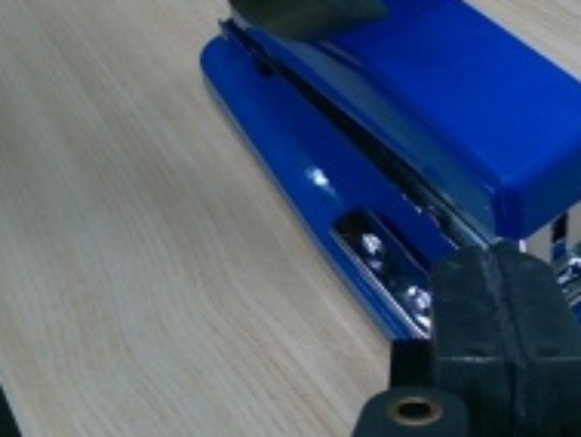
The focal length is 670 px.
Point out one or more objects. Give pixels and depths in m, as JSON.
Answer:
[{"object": "stapler", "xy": [456, 106], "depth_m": 0.101}]

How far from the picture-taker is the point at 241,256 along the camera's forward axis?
16.7cm

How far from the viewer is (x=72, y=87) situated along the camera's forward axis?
0.227m

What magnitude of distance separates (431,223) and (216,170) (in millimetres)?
74

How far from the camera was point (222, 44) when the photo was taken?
197 millimetres

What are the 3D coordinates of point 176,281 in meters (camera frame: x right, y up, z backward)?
(-0.026, -0.015, -0.168)

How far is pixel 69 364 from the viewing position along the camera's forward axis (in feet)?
0.535

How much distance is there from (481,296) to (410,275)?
0.204 ft

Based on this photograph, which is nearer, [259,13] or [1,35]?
[259,13]

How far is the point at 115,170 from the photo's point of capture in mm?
198

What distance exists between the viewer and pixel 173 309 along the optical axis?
164mm

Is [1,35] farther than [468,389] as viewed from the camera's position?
Yes

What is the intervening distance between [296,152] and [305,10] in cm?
7.2

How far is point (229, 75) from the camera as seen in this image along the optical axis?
19.1cm

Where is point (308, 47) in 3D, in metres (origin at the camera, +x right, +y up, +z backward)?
(0.004, 0.033, -0.132)

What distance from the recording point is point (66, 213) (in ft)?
0.633

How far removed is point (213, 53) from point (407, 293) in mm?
99

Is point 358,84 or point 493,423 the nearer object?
point 493,423
